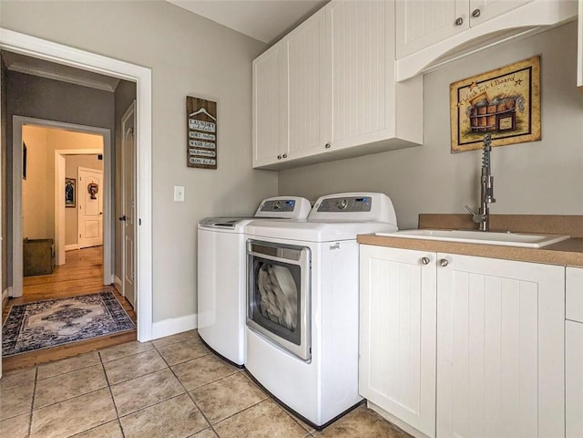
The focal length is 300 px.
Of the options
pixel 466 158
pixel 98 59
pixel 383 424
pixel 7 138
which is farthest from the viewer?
pixel 7 138

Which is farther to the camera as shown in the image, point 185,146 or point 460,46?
point 185,146

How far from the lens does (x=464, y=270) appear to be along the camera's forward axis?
3.53ft

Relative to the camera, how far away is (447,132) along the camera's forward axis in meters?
1.74

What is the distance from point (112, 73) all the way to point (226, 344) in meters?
1.99

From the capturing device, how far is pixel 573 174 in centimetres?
132

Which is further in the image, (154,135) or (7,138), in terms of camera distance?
(7,138)

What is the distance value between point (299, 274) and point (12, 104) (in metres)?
3.92

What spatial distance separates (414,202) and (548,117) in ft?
2.46

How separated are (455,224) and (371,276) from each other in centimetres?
68

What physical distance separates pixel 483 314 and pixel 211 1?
8.73 ft

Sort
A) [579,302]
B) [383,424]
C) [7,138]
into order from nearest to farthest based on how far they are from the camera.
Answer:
[579,302] → [383,424] → [7,138]

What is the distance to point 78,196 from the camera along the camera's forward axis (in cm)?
720

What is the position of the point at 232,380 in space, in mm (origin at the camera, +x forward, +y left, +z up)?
(1699, 330, -908)

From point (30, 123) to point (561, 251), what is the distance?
4.66 m

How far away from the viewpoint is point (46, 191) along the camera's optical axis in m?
4.84

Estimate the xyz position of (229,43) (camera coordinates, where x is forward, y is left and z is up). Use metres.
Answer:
(2.65, 0.55, 1.53)

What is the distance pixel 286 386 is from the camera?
4.73 feet

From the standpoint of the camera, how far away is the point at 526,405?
0.94 meters

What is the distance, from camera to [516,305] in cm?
96

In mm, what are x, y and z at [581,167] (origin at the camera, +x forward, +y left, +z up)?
(1299, -1245, 221)

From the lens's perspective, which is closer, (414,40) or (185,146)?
(414,40)

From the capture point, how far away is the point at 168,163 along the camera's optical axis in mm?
2334
